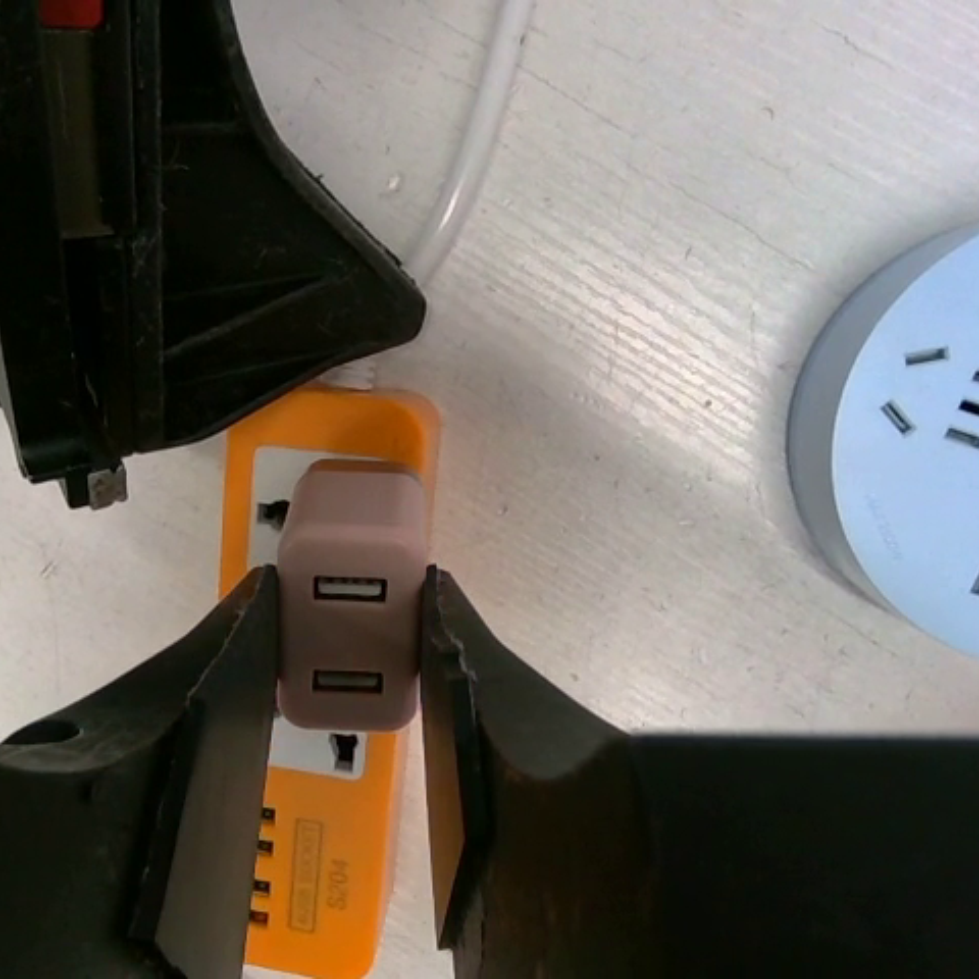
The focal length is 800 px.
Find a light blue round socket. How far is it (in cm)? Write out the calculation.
Pixel: (912, 417)
Edges: (912, 251), (912, 621)
Span in pixels = 621 - 251 = 370 px
Actual span: about 8.2 cm
Distance from the camera = focal length * actual span / span in pixels = 800 * 8.2 / 370 = 17.7 cm
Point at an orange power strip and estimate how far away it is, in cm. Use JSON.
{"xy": [325, 865], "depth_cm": 20.1}
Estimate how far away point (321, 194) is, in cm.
14.8
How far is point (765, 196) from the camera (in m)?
0.192
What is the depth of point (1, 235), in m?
0.104
